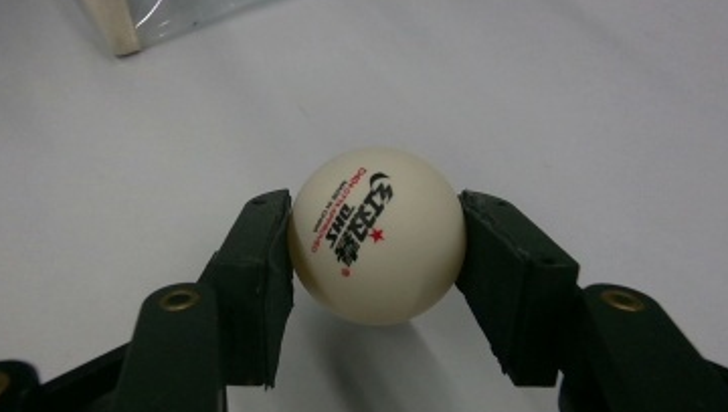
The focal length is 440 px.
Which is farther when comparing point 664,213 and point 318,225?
point 664,213

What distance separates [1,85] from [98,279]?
97 millimetres

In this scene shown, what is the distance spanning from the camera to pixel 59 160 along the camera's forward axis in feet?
0.476

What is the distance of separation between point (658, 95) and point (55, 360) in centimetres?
22.8

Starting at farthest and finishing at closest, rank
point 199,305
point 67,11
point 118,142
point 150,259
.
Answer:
point 67,11 → point 118,142 → point 150,259 → point 199,305

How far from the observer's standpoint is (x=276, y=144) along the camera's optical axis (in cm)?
15.5

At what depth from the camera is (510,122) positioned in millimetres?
168

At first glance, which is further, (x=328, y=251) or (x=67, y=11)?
(x=67, y=11)

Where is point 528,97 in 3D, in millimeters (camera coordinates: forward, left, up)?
(175, -64, 42)

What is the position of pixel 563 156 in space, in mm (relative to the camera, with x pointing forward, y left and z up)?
(162, -71, 18)

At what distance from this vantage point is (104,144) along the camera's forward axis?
15.0 cm

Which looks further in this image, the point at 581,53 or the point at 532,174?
the point at 581,53

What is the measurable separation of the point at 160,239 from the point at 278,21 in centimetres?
10.9

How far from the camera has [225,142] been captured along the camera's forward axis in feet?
0.506

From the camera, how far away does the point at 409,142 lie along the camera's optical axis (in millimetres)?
160

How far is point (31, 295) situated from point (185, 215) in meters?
0.048

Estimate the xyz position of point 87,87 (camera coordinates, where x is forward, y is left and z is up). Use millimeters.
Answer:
(162, 106, 46)

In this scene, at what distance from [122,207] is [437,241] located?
0.367 ft

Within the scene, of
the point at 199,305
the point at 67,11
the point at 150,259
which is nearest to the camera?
the point at 199,305

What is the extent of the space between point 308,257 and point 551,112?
0.136 metres

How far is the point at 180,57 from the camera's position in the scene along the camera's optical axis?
0.567ft

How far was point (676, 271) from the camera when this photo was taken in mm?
142

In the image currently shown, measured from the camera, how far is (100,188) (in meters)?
0.141
